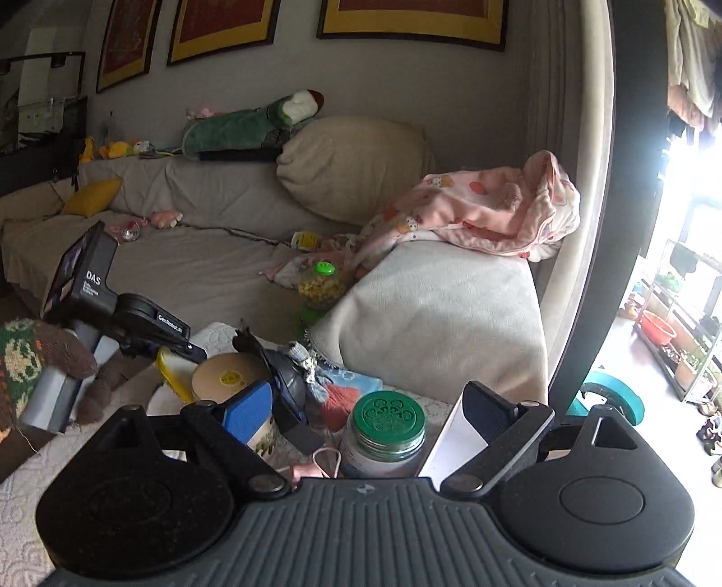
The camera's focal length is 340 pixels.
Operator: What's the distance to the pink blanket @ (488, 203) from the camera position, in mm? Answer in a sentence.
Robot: Seen from the camera, the pink blanket @ (488, 203) lies at a depth of 550 mm.
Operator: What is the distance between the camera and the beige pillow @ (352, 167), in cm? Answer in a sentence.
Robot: From the viewpoint of this photo, the beige pillow @ (352, 167) is 88.9 cm away.
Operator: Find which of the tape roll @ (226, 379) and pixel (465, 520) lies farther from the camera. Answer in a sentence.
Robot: Of the tape roll @ (226, 379) and pixel (465, 520), the camera is farther from the tape roll @ (226, 379).
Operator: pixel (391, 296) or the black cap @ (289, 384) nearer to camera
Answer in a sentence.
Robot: From the camera's viewpoint, the closer of pixel (391, 296) and the black cap @ (289, 384) is the black cap @ (289, 384).
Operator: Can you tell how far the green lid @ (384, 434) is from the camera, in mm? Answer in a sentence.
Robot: From where the picture was taken, the green lid @ (384, 434) is about 263 mm away.
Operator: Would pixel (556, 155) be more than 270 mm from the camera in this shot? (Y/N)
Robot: Y
